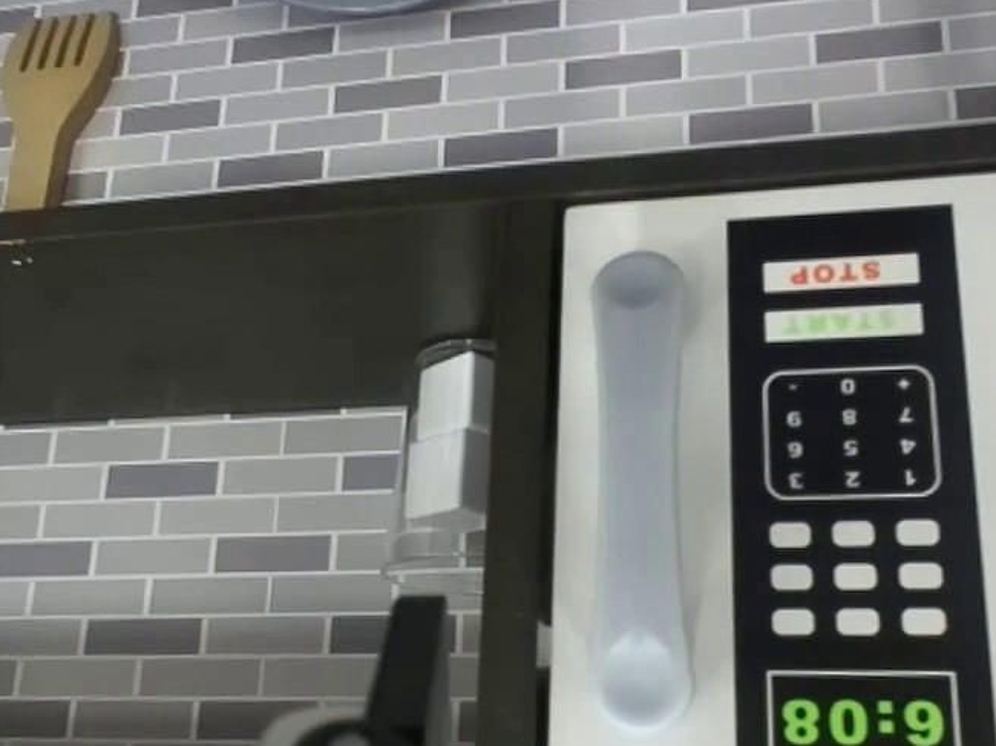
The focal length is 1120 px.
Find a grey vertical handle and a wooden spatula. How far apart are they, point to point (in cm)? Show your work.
Grey vertical handle: at (641, 279), depth ≈ 22.4 cm
Wooden spatula: at (62, 57), depth ≈ 45.3 cm
Offset in the image plane ≈ 25.3 cm
Depth offset = 45.3 − 22.4 = 22.9 cm
Total distance = √(offset in the image plane² + depth offset²) = √(25.3² + 22.9²) = 34.1 cm
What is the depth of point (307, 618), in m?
0.38
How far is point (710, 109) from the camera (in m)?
0.39
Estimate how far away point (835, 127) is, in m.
0.38
